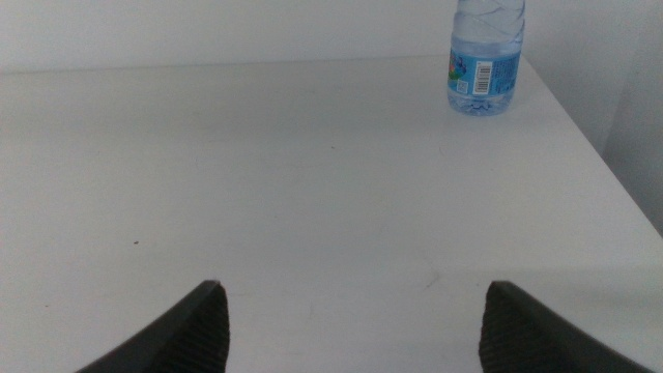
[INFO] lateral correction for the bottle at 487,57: right
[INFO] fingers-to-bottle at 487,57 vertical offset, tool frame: up: 31 millimeters
